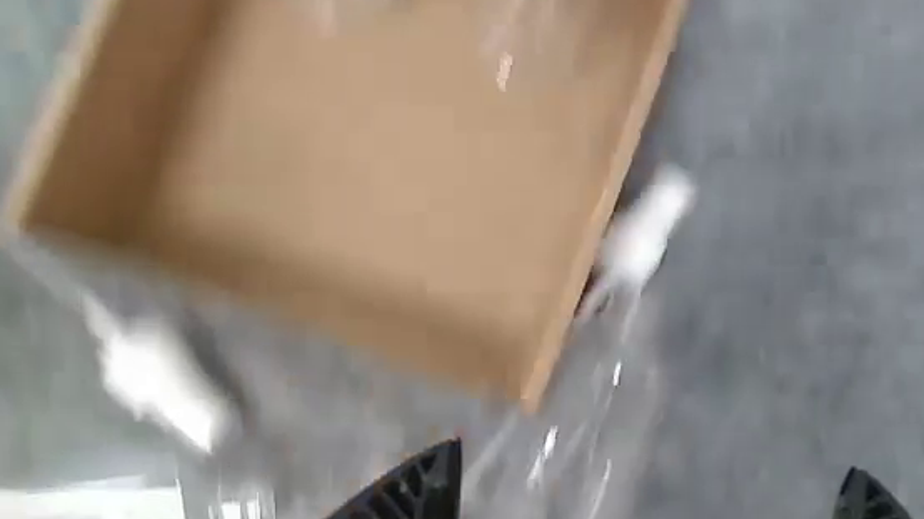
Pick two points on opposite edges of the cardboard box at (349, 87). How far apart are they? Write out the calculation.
Physical size: about 15.7 cm
Edges: (93, 1), (623, 179)
Size in the image = sqrt((623 - 93)^2 + (179 - 1)^2) = 559 px
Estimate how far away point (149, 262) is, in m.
0.25
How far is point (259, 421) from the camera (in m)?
0.25
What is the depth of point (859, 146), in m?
0.29
